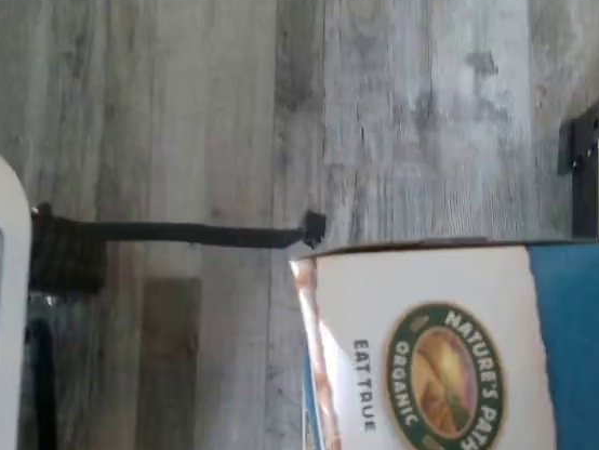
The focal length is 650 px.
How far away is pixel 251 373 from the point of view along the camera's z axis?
60.9 centimetres

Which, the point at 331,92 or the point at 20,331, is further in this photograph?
the point at 331,92

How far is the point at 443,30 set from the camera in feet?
2.124

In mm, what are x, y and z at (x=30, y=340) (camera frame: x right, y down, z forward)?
(-256, 110, 631)

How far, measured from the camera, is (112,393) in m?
0.619

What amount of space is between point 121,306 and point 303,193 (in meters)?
0.207

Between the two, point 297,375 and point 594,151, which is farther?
point 297,375

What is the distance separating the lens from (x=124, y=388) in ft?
2.030

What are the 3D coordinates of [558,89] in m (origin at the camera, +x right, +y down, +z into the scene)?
(0.249, -0.130, 0.628)

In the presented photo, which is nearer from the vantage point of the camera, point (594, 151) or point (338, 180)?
point (594, 151)

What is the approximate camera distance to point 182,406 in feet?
2.002

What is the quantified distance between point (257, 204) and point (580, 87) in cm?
32.9

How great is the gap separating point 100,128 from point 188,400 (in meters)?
0.283

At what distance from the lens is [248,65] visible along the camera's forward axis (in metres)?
0.661

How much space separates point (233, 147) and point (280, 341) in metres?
0.196

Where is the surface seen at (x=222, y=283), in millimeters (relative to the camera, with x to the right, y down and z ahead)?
(-74, 57, 627)

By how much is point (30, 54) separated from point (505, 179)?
492mm

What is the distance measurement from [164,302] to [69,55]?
272 mm

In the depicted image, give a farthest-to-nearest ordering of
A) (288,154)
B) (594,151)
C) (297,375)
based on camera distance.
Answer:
1. (288,154)
2. (297,375)
3. (594,151)

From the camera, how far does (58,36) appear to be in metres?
0.685

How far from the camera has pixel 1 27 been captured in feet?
2.269

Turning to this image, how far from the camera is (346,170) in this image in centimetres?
63.4

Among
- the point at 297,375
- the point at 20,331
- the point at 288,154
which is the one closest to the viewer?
the point at 20,331
